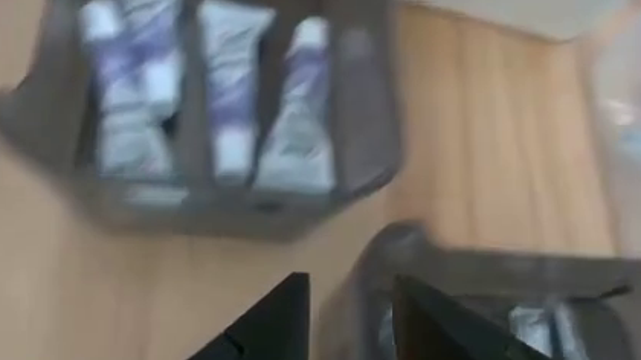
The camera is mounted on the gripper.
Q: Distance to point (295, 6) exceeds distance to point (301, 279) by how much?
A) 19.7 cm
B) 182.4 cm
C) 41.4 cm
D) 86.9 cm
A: A
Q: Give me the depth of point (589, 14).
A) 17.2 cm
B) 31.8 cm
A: B
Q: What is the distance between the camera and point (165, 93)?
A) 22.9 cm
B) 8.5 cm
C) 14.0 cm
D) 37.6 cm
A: A
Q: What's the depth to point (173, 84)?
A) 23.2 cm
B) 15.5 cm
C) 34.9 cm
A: A
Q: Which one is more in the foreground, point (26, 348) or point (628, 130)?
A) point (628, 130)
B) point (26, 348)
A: B
